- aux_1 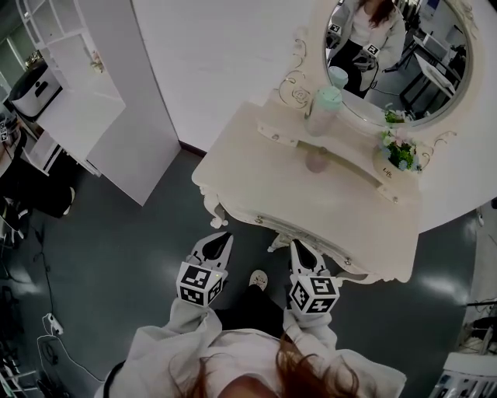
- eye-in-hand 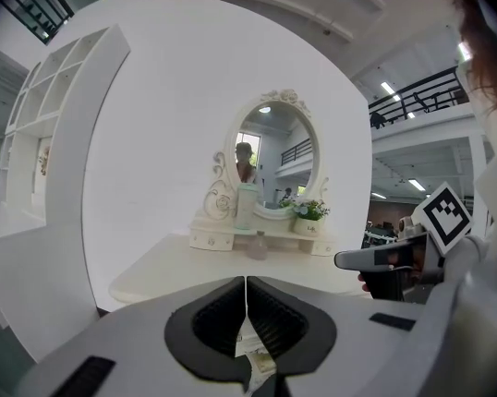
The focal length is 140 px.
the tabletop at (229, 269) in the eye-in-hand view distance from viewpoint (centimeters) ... 39.5
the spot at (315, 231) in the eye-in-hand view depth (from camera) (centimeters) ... 60.7
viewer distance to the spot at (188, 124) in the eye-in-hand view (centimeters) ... 61.0
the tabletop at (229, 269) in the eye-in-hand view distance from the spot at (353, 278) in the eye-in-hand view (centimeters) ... 45.8
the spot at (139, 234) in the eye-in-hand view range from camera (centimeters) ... 57.2
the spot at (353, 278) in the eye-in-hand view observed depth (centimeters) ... 39.8
